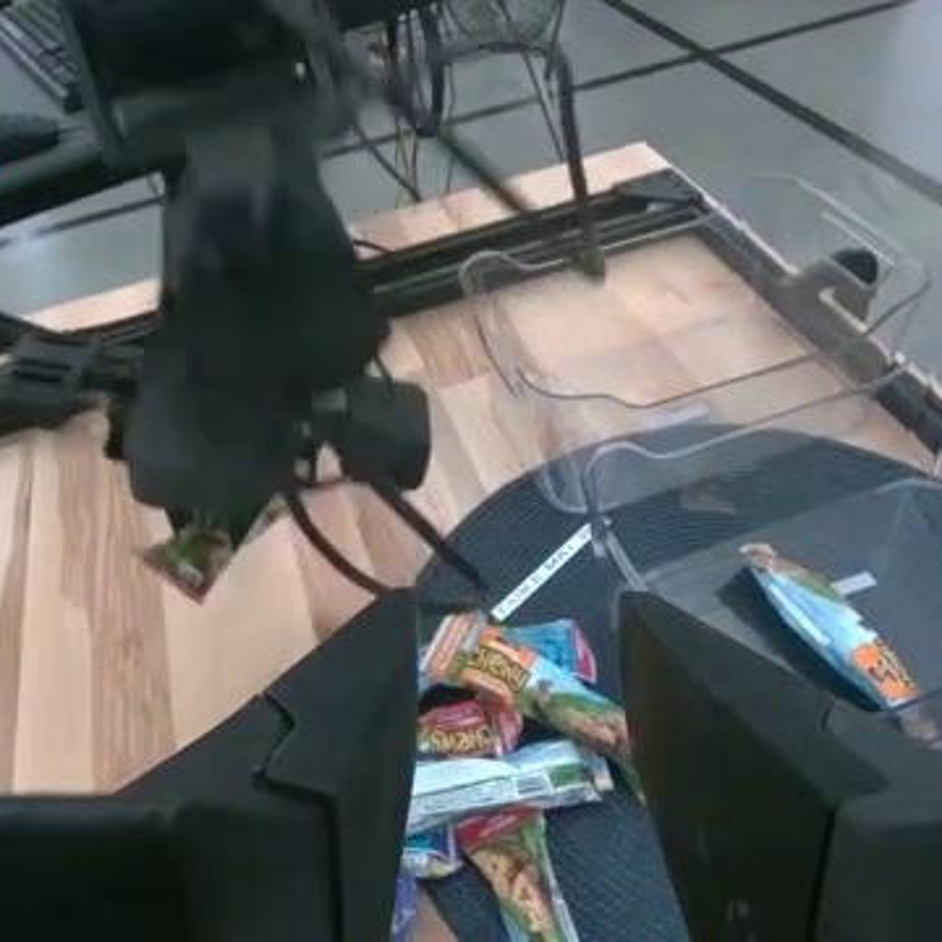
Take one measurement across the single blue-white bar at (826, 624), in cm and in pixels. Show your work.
Actual size ~ 10.9 cm
Edge pixels: (755, 545), (899, 705)
Size in pixels = sqrt((899 - 755)**2 + (705 - 545)**2) = 215 px
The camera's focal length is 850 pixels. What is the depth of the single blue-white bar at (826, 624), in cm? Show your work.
Distance = focal length * actual size / size in pixels = 850 * 10.9 / 215 = 43.1 cm
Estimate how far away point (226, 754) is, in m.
0.064
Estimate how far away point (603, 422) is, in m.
0.592
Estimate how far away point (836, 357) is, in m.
0.604
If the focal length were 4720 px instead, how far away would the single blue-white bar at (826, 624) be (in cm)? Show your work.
Distance = focal length * actual size / size in pixels = 4720 * 10.9 / 215 = 239.3 cm
